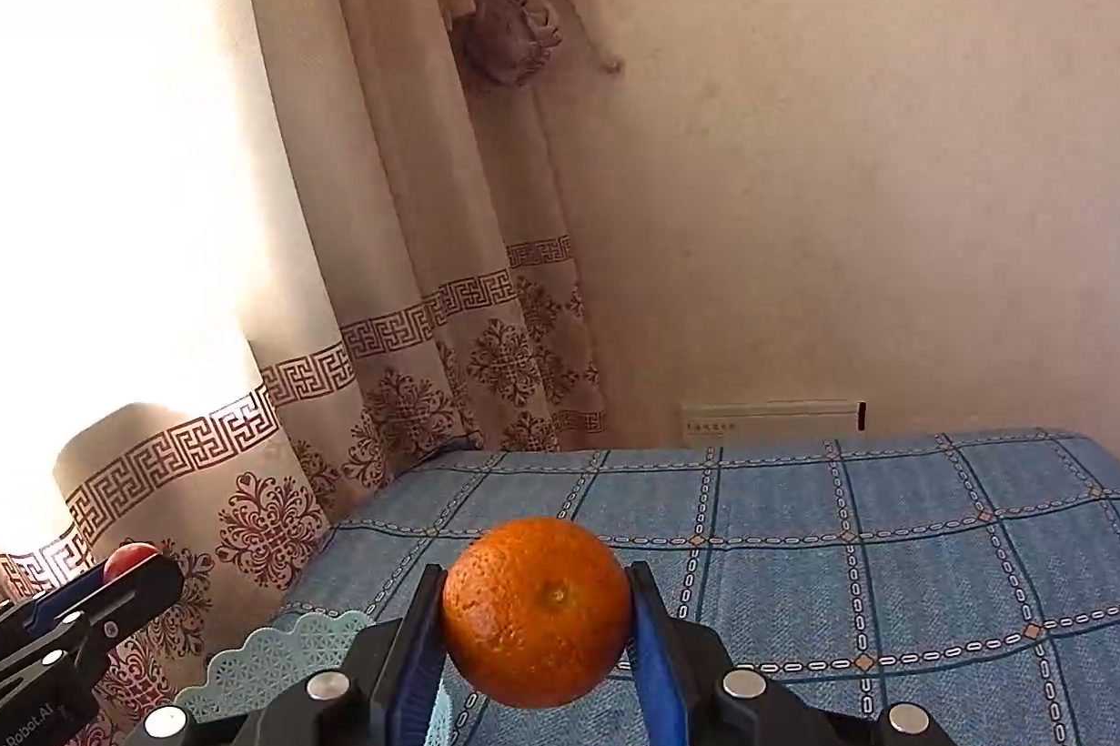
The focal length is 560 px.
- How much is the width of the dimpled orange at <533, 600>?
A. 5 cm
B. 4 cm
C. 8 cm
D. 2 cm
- B.
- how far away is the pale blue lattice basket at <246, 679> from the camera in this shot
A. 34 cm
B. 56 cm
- A.
